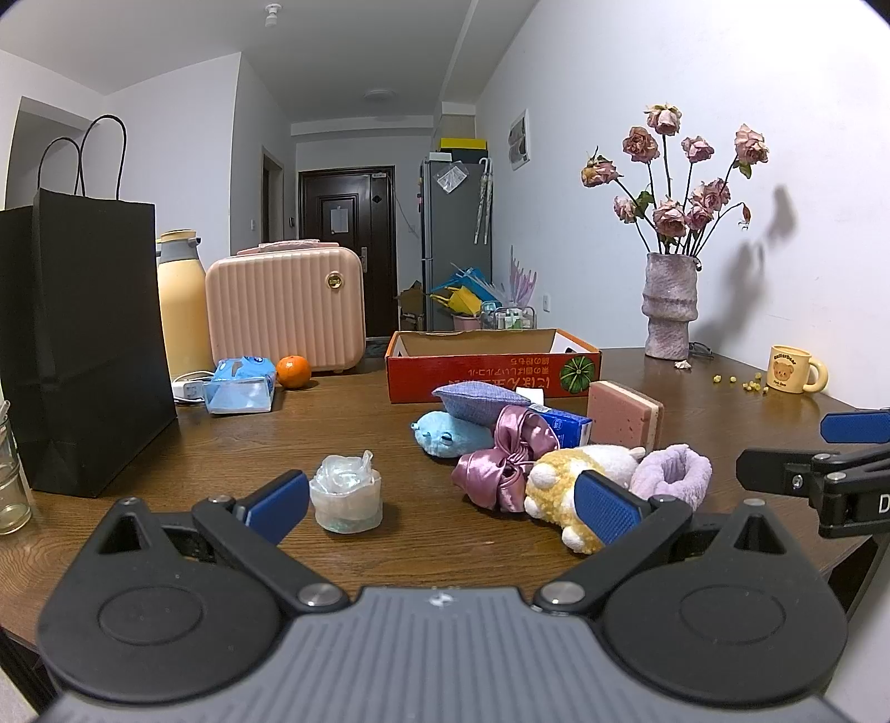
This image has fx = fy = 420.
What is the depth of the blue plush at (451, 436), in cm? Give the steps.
True size ≈ 4.3 cm
Endpoints: (443, 457), (458, 419)
Size in pixels = √((458 - 443)² + (457 - 419)²) = 41 px
Depth = focal length × true size / size in pixels = 420 × 4.3 / 41 = 44.0 cm
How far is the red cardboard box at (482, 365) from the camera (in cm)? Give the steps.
True size ≈ 32.5 cm
Endpoints: (386, 367), (600, 364)
Size in pixels = √((600 - 386)² + (367 - 364)²) = 214 px
Depth = focal length × true size / size in pixels = 420 × 32.5 / 214 = 63.8 cm
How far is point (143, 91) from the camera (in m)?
2.084
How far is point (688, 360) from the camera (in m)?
0.855
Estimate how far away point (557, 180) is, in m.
1.898
